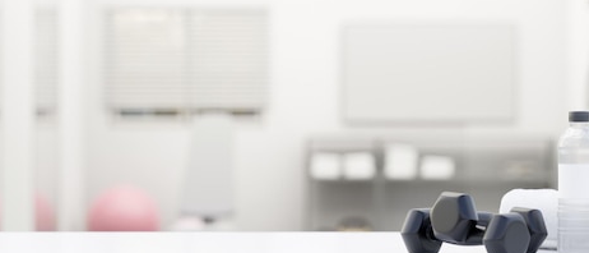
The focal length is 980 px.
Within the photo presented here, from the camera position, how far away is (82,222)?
23.5 ft

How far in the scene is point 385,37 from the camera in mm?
7188

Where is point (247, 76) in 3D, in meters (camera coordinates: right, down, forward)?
(-0.34, -0.37, 7.22)

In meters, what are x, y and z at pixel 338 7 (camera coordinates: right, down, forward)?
(0.32, -0.87, 7.22)

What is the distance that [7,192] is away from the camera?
14.9 ft

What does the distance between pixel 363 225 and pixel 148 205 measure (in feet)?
4.92

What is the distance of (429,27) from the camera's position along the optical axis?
7182mm

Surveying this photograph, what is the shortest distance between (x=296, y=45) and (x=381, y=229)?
148 centimetres

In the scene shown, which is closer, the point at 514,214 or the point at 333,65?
the point at 514,214

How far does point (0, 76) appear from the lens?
14.6ft

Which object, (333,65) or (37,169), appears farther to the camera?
(333,65)

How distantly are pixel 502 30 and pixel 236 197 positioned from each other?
231 centimetres

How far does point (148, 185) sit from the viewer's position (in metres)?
7.27

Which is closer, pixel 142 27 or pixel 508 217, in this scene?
pixel 508 217

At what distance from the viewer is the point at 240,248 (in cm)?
138

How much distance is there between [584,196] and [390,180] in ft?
18.9

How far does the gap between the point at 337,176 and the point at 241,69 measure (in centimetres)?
112

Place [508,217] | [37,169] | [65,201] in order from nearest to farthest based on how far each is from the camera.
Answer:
[508,217] < [37,169] < [65,201]

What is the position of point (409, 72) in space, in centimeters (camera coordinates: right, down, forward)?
(84, -40, 718)

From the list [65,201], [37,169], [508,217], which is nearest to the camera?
[508,217]

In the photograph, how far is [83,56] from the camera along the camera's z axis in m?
7.12

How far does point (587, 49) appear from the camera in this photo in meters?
6.76

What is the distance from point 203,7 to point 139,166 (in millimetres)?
1261
